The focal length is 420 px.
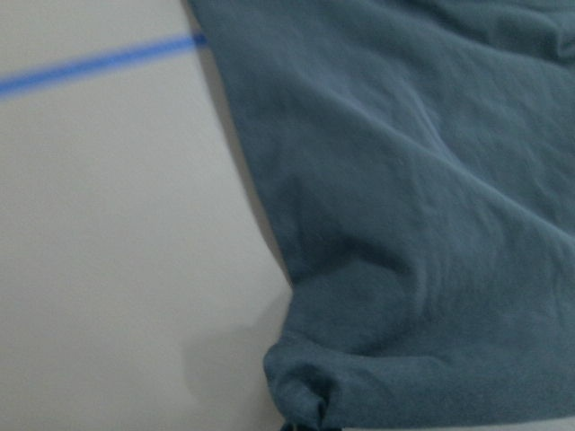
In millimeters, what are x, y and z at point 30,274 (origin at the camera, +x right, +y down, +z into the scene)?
(-109, 24, 176)

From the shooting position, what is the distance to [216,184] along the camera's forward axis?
8.24 inches

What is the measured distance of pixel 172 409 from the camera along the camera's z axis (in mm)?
174

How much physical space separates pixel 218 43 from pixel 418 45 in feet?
0.409

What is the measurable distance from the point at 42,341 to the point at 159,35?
0.164 meters

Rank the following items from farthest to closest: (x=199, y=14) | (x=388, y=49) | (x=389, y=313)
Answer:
(x=388, y=49)
(x=199, y=14)
(x=389, y=313)

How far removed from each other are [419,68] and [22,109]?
22.0cm

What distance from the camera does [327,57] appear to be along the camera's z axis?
24.6 centimetres

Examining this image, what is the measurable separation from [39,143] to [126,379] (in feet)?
0.378

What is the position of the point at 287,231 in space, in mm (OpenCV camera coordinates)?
(0, 7, 209)

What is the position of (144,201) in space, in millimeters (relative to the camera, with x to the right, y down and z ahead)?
(-68, -8, 198)

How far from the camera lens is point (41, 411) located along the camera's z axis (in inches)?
6.37

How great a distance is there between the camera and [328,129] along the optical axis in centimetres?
22.6

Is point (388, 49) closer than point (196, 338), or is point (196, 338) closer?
point (196, 338)

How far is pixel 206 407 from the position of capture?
0.177 metres

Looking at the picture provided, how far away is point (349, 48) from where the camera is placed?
25.3cm

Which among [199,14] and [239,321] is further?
[199,14]

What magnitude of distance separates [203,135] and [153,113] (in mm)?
27

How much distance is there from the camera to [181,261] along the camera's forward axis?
0.193 metres

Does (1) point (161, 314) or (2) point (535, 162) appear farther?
(2) point (535, 162)

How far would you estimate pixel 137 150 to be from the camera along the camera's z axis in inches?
8.07

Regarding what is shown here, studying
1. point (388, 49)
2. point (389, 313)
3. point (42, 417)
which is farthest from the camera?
point (388, 49)

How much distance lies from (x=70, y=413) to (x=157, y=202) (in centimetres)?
9.5
